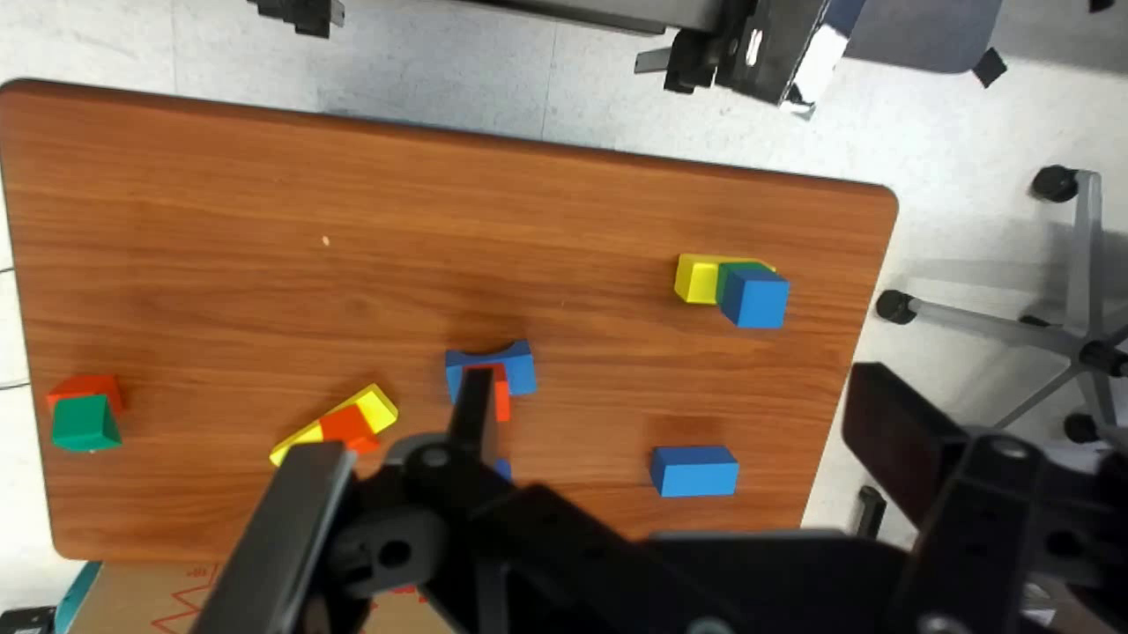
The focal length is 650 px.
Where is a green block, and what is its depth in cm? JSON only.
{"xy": [84, 432], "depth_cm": 40.4}
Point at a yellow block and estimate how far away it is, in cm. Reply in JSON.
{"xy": [694, 280], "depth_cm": 44.4}
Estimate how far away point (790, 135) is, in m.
1.224
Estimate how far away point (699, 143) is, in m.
1.218
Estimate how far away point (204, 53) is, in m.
1.077
